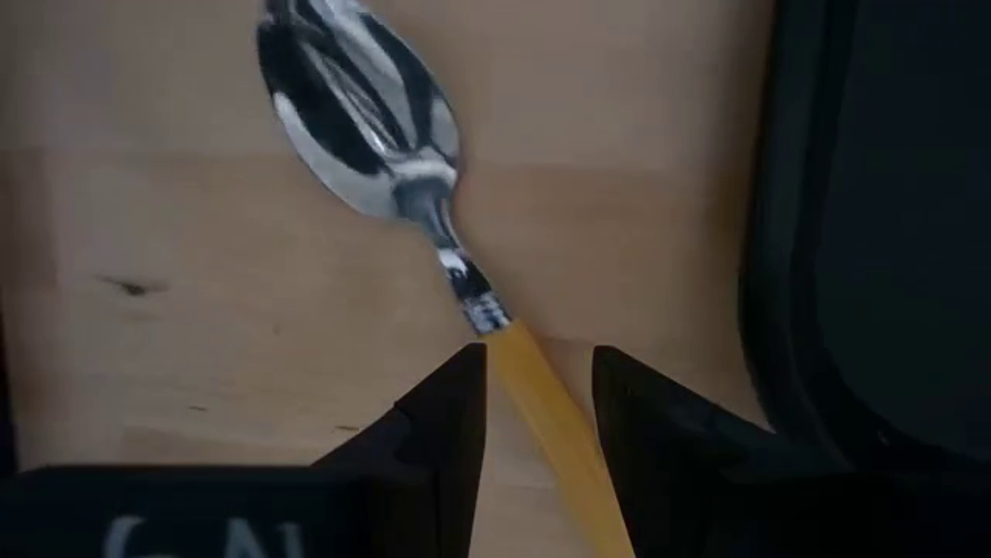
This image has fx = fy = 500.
If the two objects switched spots, which would shift right in the camera's view, the orange handle seen at (x=534, y=380) or the spoon seen at (x=364, y=117)?
=> The spoon.
For an arm entering from the right edge of the camera's view, which of the orange handle seen at (x=534, y=380) or the spoon seen at (x=364, y=117) is first in line?
=> The orange handle.
